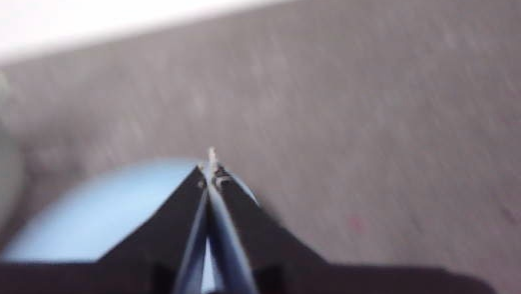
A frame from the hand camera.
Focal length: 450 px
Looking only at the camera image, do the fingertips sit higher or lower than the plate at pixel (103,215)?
In the camera image, the fingertips appear higher than the plate at pixel (103,215).
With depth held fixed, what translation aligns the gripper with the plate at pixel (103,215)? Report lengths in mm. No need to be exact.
That's 86 mm left and 158 mm down.
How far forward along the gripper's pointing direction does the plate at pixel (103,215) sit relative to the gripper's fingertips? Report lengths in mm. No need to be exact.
191 mm in the pointing direction.
